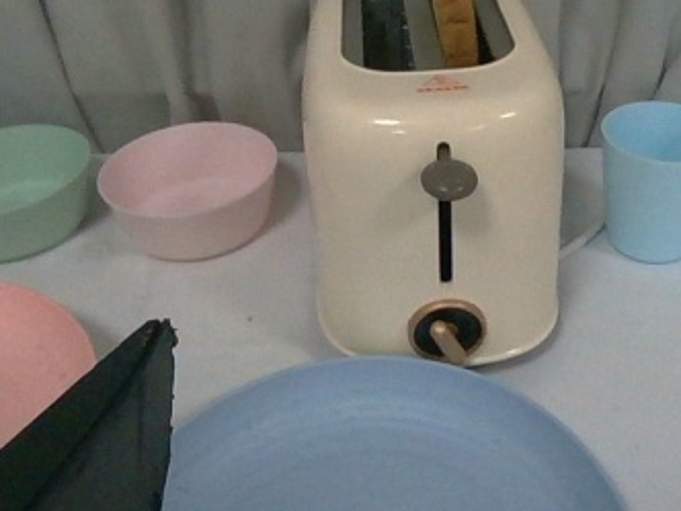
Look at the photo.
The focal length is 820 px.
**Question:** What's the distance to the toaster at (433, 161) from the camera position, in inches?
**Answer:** around 14.3 inches

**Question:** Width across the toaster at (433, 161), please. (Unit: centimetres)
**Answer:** around 12.3 centimetres

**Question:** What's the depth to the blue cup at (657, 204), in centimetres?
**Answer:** around 48.7 centimetres

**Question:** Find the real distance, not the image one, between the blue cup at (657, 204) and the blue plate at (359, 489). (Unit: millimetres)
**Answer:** around 239 millimetres

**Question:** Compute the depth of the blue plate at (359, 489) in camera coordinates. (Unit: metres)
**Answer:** around 0.370 metres

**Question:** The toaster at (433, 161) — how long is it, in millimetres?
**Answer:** around 185 millimetres

